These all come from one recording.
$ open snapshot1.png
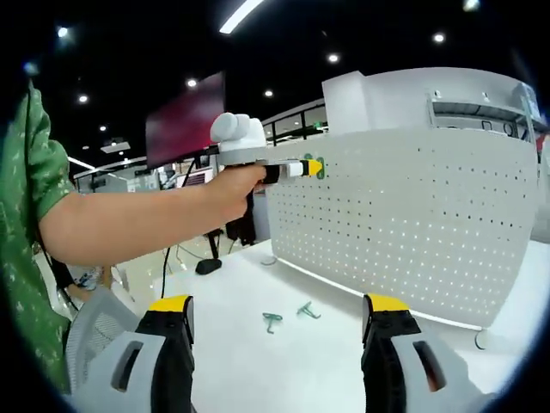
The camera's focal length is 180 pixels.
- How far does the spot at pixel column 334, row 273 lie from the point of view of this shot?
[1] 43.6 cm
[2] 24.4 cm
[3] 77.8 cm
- 1
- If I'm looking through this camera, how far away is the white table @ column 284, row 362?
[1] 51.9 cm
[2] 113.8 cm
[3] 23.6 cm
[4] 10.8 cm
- 3
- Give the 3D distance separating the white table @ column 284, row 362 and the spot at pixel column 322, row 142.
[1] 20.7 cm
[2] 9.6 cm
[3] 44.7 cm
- 3
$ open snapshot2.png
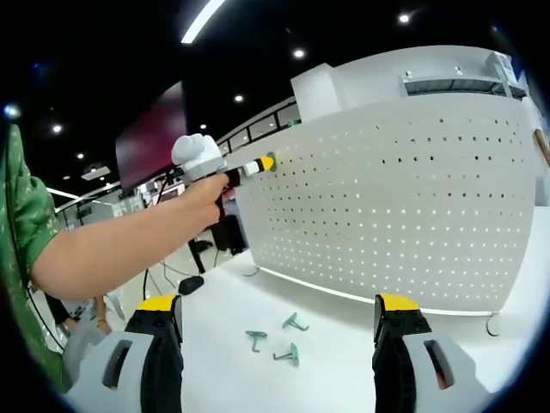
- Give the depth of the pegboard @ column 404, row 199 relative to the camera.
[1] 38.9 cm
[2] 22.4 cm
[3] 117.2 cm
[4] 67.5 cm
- 2
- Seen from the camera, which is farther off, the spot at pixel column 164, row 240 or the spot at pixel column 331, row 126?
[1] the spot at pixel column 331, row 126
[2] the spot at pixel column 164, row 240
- 1
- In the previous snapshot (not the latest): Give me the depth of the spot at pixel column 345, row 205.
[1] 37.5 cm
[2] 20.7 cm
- 1
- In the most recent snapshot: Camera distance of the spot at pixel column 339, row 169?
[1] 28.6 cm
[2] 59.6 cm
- 1
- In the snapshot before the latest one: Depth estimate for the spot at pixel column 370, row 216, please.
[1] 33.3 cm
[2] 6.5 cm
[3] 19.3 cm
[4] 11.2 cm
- 1
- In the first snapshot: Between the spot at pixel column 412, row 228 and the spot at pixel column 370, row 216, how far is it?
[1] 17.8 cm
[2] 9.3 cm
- 2
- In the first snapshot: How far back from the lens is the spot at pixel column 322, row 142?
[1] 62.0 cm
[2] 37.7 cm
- 2
